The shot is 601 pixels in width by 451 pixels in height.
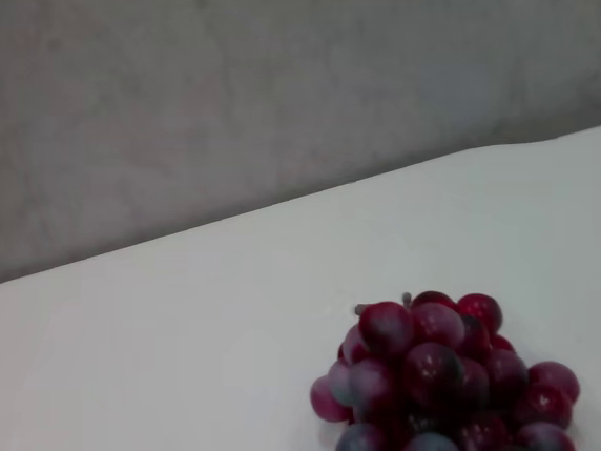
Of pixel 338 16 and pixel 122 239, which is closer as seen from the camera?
pixel 338 16

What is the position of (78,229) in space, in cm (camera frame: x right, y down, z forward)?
(-16.6, 0.3, 47.6)

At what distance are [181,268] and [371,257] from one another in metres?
0.134

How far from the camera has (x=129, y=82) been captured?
0.426 m

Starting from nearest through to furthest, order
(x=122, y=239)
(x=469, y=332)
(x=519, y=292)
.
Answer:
(x=469, y=332)
(x=519, y=292)
(x=122, y=239)

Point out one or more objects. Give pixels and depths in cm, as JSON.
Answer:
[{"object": "grape", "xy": [447, 397], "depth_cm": 21.4}]

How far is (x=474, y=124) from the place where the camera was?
18.35 inches

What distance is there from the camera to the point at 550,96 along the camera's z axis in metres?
0.460

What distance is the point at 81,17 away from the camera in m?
0.406

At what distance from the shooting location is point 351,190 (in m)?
0.461

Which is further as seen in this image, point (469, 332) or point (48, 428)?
point (48, 428)

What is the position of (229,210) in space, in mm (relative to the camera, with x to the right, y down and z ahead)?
(-54, -11, 486)

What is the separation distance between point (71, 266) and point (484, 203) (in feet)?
0.990

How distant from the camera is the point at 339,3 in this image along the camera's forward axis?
1.367 ft

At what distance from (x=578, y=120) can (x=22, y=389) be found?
0.407 m

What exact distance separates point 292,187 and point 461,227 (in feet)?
0.477

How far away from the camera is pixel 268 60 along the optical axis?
42.8 cm

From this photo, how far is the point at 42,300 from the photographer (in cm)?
44.5
